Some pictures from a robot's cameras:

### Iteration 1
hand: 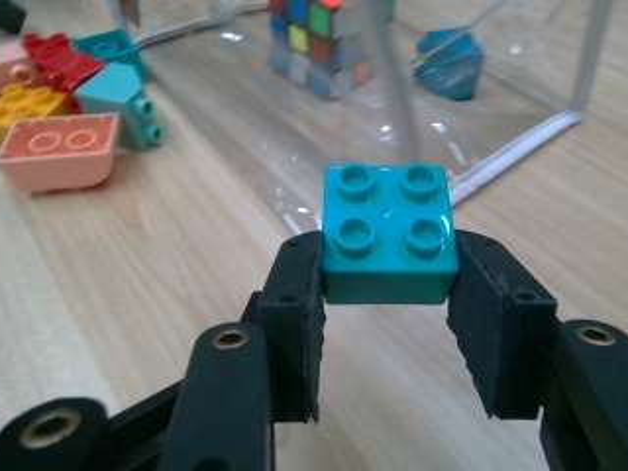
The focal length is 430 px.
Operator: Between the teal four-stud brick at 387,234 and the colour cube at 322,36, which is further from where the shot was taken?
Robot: the colour cube

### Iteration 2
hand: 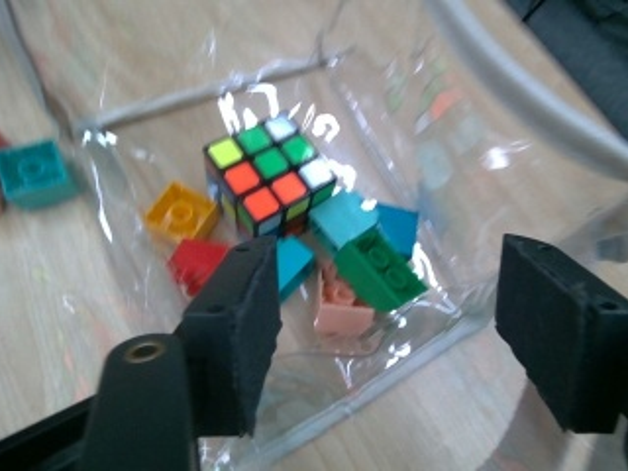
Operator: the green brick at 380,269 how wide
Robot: 4.5 centimetres
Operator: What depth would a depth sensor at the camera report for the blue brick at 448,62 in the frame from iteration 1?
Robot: 27.4 centimetres
